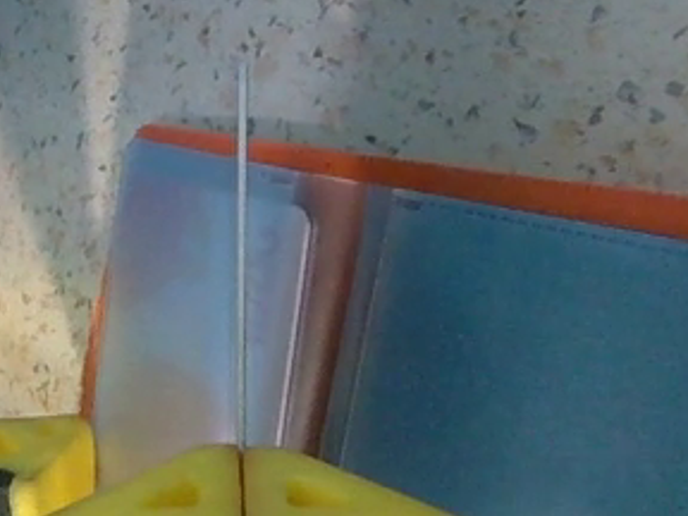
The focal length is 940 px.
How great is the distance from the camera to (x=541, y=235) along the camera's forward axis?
4.71 inches

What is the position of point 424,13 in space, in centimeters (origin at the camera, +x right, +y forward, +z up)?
(1.2, 14.6, 3.8)

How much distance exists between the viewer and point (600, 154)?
12.5cm

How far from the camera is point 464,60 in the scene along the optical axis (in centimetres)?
14.0

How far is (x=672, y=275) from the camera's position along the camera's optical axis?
109 millimetres

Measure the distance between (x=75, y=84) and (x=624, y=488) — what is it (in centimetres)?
15.4

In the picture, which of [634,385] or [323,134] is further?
[323,134]

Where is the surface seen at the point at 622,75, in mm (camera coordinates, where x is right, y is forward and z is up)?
(36, 123, 24)

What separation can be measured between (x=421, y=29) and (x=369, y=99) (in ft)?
0.047

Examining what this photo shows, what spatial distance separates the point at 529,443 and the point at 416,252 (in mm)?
29

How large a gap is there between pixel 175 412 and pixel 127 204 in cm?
4.1

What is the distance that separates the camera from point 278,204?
5.72 inches

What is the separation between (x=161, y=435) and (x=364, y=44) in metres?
0.075

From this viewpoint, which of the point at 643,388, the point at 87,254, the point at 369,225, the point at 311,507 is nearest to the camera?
the point at 311,507

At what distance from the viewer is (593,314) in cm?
11.5

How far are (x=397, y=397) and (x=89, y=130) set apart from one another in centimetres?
11.1

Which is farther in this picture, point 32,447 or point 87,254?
point 87,254

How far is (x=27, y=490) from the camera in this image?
150 millimetres

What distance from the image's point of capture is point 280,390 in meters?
0.144

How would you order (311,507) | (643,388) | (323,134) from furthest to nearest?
(323,134) > (643,388) > (311,507)

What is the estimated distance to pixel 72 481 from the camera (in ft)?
0.554

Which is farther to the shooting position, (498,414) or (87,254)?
(87,254)

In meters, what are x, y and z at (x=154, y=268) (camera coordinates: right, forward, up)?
(-0.034, 0.167, -0.002)
